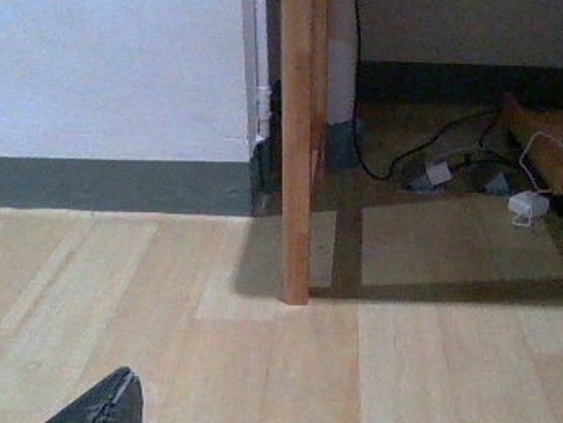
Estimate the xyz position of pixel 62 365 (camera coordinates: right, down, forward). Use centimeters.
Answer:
(-29.4, 20.7, 89.2)

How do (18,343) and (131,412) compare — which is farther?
(18,343)

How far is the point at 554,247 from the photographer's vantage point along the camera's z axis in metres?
1.145

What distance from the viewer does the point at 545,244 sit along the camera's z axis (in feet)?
3.777

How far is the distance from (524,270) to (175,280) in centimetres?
58.6

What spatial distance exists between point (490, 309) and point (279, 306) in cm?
32.6

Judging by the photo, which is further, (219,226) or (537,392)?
(219,226)

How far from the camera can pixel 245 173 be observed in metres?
1.239

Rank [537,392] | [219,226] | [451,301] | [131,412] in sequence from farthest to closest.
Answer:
[219,226] → [451,301] → [537,392] → [131,412]

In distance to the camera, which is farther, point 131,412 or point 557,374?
point 557,374

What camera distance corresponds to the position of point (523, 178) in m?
1.325

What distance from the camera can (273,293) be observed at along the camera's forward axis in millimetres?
1028

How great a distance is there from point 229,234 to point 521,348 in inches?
21.90

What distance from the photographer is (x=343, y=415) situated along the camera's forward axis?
790 millimetres

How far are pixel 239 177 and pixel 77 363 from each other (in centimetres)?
48.3

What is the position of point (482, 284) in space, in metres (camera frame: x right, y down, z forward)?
(0.329, 0.120, 1.038)

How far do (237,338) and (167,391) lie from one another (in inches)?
5.28

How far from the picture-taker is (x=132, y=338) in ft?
3.077

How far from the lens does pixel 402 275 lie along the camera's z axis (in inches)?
41.92

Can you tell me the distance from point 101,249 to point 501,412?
0.723 m

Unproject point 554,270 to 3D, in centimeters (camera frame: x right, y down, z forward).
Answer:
(46.8, 10.0, 107.8)

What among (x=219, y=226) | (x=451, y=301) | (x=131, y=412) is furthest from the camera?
(x=219, y=226)

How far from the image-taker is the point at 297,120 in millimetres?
850
